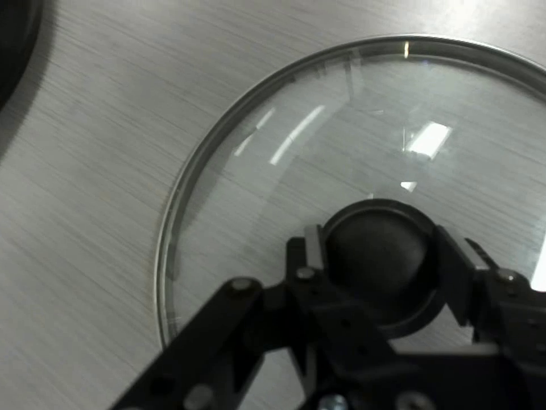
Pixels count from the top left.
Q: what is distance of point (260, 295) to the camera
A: 11.5 centimetres.
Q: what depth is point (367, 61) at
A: 23.0 centimetres.
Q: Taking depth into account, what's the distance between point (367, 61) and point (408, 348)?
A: 15.4 centimetres.
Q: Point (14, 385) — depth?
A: 27.0 centimetres.
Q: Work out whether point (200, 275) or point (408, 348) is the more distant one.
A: Point (200, 275).
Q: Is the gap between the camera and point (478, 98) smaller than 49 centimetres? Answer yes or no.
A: Yes.
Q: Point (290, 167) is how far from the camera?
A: 23.4 centimetres.
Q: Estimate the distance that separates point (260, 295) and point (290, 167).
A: 12.8 centimetres.
